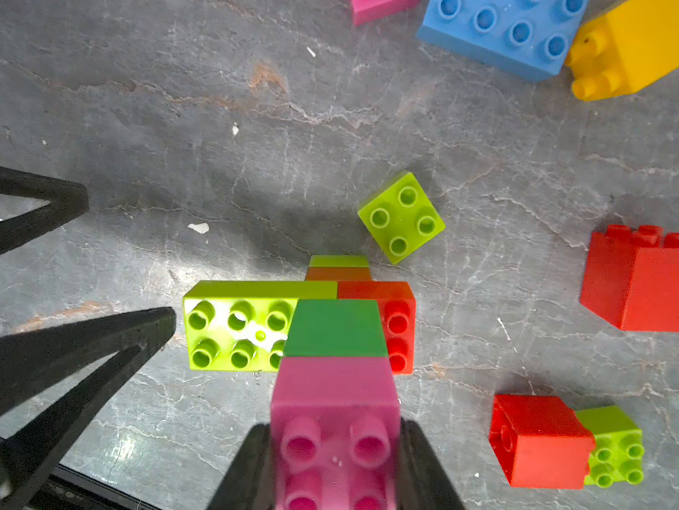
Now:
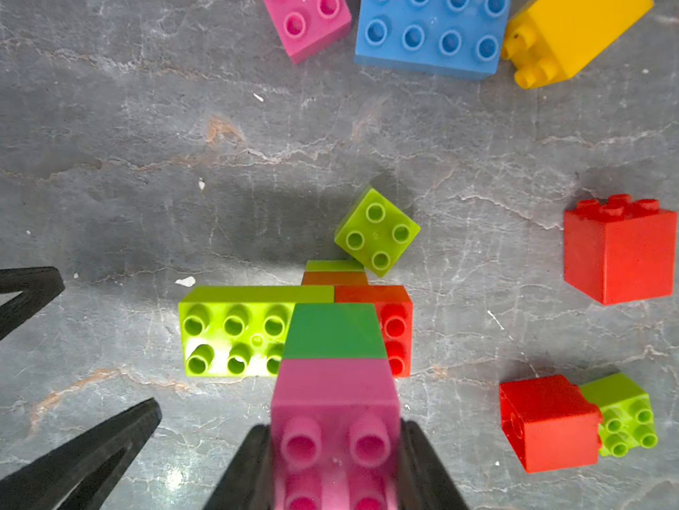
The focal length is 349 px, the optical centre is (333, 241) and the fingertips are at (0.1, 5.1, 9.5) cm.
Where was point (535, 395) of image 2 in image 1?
[530, 411]
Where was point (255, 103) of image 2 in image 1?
[307, 57]
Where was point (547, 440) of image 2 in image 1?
[537, 456]
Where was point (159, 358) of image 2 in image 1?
[155, 302]
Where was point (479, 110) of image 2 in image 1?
[529, 112]
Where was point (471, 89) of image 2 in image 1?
[526, 89]
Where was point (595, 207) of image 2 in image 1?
[627, 232]
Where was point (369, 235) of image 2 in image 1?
[395, 217]
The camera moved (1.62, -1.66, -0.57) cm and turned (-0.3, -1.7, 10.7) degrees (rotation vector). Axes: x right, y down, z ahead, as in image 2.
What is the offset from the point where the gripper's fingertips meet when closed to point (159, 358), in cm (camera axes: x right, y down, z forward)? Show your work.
Match in image 1: (155, 302)
Lens distortion: small, but non-square pixels can throw off triangulation
Estimated depth ~ 21.5 cm
Right of the camera ~ -10.7 cm
Down from the camera ~ 6.7 cm
Offset = (right, down, depth) - fingertips = (-10.7, 6.7, 21.5) - (0.1, 5.1, 9.5) = (-10.8, 1.6, 12.0) cm
Would closing now pinch that exact spot? no
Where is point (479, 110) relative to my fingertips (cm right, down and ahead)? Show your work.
Match in image 1: (529, 112)
Lens distortion: small
Corrected for the turn = (529, 112) rotated by (0.3, 1.7, -10.7) degrees = (515, 72)
Parallax in y = 72 - 110 = -38 px
Pixels from centre = 72 - 241 = -169 px
Depth = (focal length * move down - pixels from centre * move ahead) / parallax = (349 * (-1.66) - (-169) * (-0.57)) / (-38) = (-579.34 - 96.33) / (-38) = -675.67 / (-38) = 17.8 cm
Right of the camera ~ 7.5 cm
Down from the camera ~ -6.2 cm
Offset = (right, down, depth) - fingertips = (7.5, -6.2, 17.8) - (0.1, 5.1, 9.5) = (7.4, -11.3, 8.3) cm
Would closing now pinch that exact spot? no
